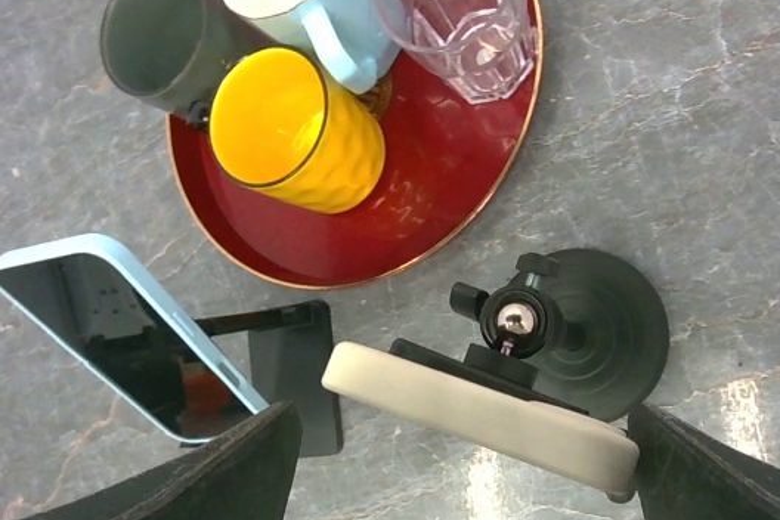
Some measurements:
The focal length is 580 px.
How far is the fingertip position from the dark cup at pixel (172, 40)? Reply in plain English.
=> Distance from the fingertips to the dark cup at pixel (172, 40): 422 millimetres.
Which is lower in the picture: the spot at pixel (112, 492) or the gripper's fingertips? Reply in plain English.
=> The spot at pixel (112, 492) is lower in the picture.
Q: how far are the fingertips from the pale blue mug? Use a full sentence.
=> Distance from the claw tips to the pale blue mug is estimated at 273 millimetres.
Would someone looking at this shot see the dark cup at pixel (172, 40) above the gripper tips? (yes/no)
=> Yes.
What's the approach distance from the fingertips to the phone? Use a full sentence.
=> Only counting the approach direction, the phone is forward of the fingertip plane by 112 millimetres.
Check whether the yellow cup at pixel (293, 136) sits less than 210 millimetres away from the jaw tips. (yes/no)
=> no
